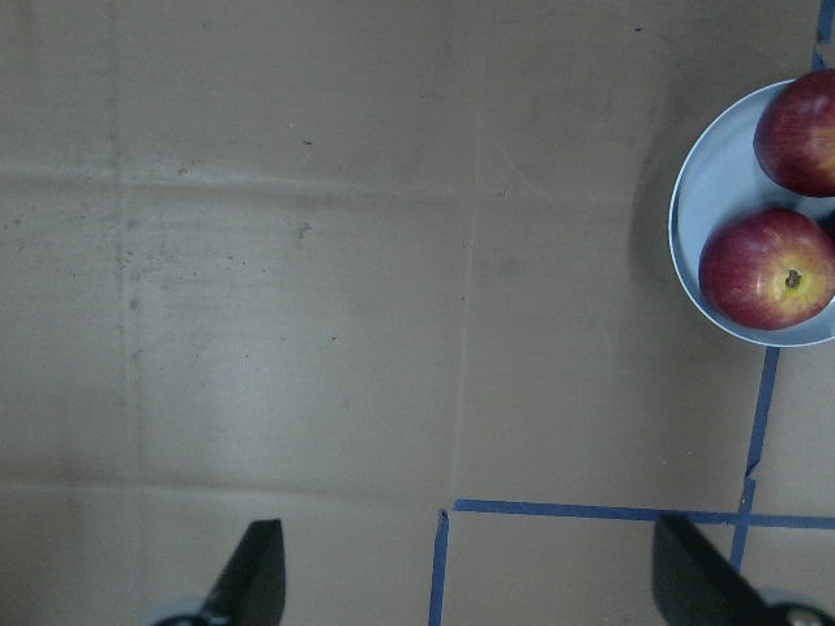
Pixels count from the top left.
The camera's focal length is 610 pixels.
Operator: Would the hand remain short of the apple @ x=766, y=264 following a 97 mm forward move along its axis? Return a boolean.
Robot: true
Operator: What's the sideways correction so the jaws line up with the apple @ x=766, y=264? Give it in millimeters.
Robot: Estimate: 200 mm right.
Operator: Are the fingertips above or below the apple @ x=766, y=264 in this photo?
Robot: The fingertips appear below the apple @ x=766, y=264 in the photo.
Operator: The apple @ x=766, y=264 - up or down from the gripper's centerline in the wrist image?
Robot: That's a move up.
